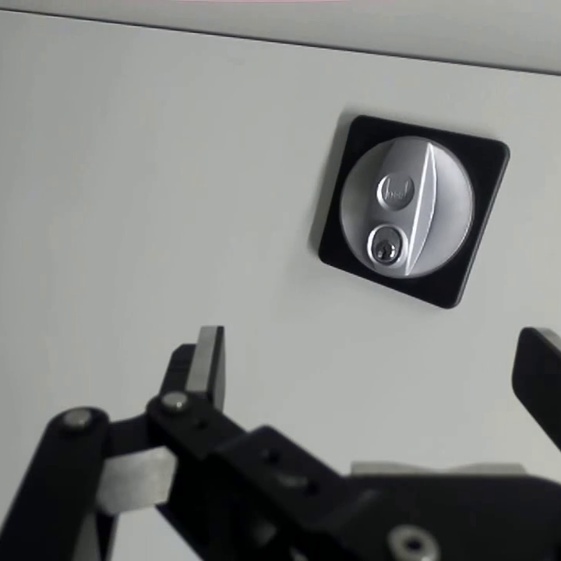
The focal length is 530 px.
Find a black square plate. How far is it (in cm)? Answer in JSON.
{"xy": [477, 168], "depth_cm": 27.7}
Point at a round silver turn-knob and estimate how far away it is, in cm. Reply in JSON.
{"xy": [406, 206], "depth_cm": 28.7}
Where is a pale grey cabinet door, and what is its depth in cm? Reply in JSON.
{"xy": [83, 195], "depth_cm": 46.4}
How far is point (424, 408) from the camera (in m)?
0.30
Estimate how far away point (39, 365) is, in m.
0.52
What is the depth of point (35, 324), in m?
0.52
